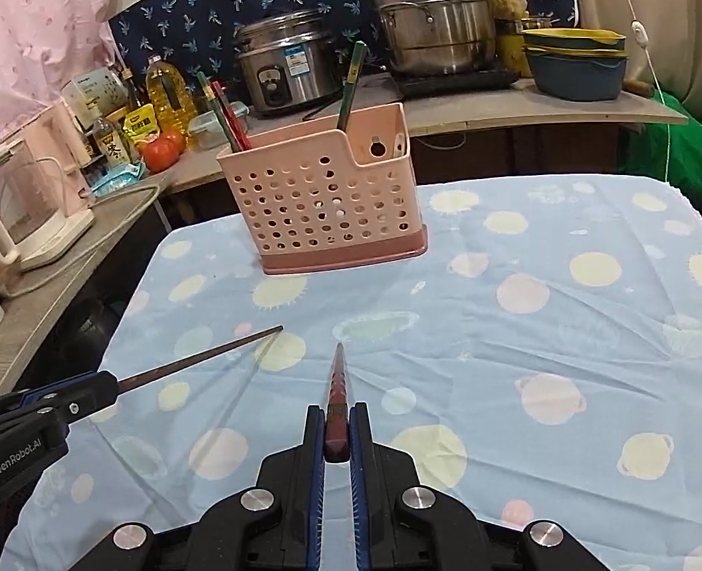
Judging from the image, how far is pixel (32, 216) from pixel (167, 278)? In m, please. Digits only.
0.442

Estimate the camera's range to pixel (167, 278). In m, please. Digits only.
0.526

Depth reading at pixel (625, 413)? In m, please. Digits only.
0.224

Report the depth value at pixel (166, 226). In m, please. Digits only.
0.812

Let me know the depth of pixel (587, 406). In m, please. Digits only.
0.238

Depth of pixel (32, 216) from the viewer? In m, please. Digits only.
0.653

